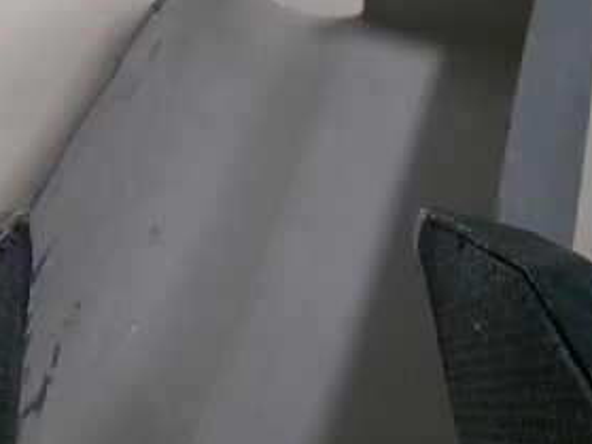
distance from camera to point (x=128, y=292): 7 inches.
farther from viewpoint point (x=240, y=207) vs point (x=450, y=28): Point (x=450, y=28).
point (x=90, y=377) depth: 6 inches.
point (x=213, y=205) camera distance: 7 inches.
